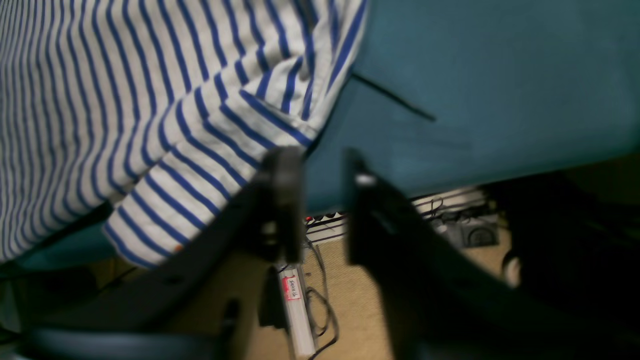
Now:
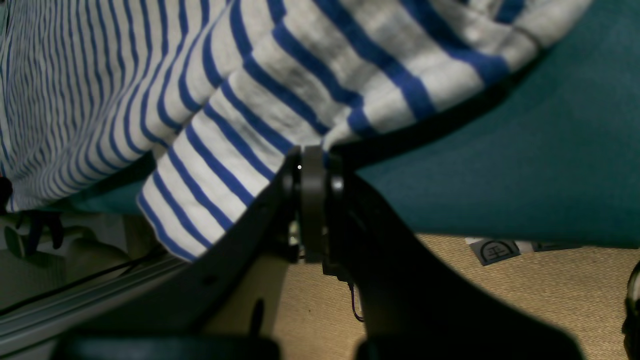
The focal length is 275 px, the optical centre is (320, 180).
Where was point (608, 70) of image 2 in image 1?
[346, 130]
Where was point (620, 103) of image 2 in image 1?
[352, 141]
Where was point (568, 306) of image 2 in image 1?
hidden
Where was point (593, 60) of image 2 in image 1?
[341, 127]
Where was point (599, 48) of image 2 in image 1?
[342, 123]
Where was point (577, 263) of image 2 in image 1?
hidden
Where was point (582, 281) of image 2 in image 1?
hidden
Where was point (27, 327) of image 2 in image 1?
out of view
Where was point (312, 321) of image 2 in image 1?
out of view
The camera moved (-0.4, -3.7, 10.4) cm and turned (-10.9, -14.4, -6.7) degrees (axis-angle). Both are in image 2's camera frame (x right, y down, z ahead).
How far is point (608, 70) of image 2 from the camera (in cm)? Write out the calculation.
In image 1: (346, 130)
Lens distortion: too large to triangulate
Depth ≈ 7.0 cm
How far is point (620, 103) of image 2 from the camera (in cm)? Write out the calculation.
In image 1: (352, 141)
Lens distortion: too large to triangulate
Depth ≈ 7.0 cm
